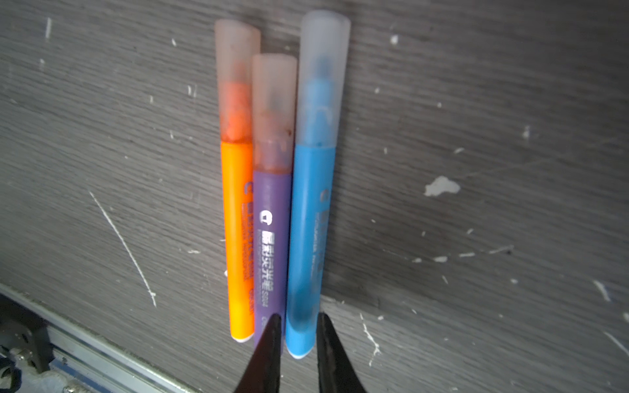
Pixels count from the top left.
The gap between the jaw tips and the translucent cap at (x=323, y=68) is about 0.092m.
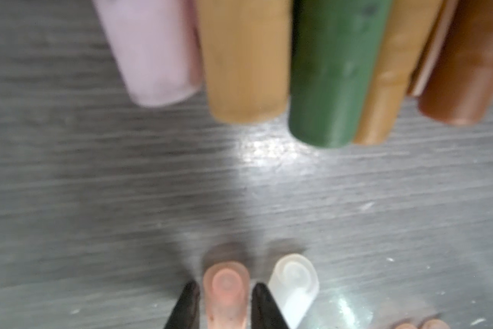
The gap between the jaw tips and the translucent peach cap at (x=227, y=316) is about 0.008m.
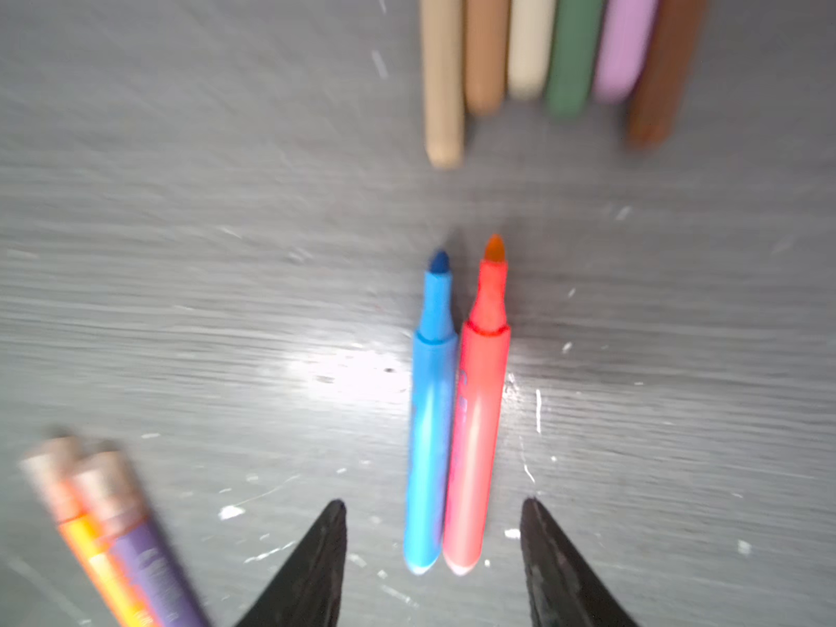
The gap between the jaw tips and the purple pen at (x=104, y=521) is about 0.176m.
